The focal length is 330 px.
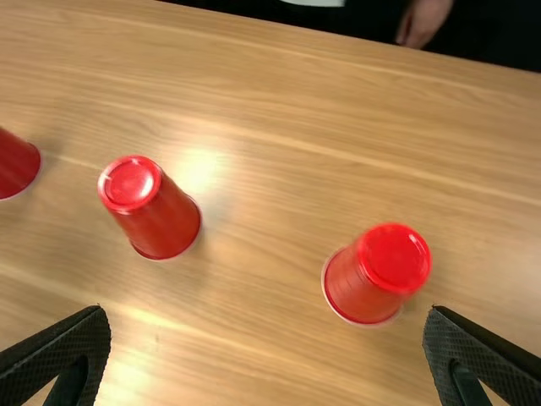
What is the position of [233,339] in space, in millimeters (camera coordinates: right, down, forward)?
(-35, 150, 362)

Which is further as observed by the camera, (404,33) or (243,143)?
(404,33)

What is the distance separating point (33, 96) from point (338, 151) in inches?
19.16

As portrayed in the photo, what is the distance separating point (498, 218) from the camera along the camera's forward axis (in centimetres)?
40.9

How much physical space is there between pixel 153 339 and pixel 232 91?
36.3cm

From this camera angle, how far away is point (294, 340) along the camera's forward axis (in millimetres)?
359

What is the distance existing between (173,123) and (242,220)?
18.8 centimetres

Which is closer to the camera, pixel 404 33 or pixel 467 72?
pixel 467 72

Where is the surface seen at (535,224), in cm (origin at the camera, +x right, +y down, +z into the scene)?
(33.7, 2.5, 40.4)

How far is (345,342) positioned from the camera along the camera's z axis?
35.7cm

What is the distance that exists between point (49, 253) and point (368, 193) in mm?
416

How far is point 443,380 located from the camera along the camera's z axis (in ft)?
0.276

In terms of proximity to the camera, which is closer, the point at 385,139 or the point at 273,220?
the point at 273,220

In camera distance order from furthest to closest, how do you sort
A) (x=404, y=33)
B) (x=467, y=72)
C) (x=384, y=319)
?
1. (x=404, y=33)
2. (x=467, y=72)
3. (x=384, y=319)

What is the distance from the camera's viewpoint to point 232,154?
46.1 cm

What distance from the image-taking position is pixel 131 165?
0.326 m

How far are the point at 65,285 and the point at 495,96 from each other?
2.131ft

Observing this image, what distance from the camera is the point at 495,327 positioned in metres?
0.358

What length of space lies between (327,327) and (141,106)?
16.15 inches

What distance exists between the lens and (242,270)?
0.394 metres

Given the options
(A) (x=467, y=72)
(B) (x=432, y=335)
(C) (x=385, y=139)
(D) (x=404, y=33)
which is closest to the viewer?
(B) (x=432, y=335)

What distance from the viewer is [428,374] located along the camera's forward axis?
13.44 inches

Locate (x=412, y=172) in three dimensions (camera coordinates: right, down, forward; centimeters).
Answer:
(19.9, -4.4, 43.9)
